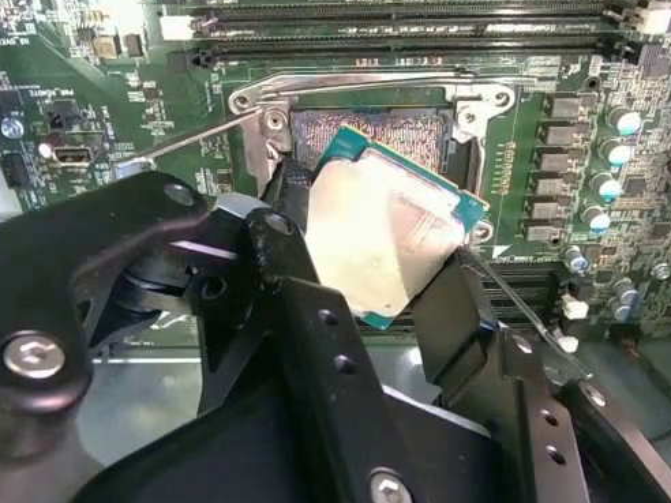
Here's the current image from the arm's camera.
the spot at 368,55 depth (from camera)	18.6 centimeters
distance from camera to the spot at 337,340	8.2 centimeters
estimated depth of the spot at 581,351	25.6 centimeters
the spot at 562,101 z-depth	19.0 centimeters
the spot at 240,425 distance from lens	6.9 centimeters
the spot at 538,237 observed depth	22.0 centimeters
